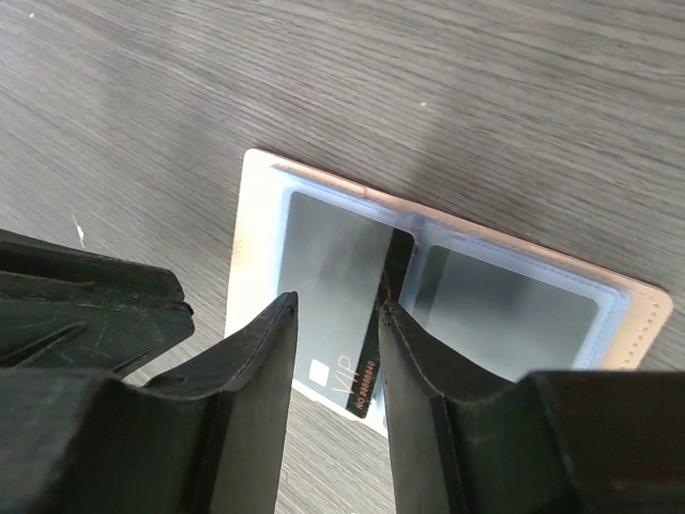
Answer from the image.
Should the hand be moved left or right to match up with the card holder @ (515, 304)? right
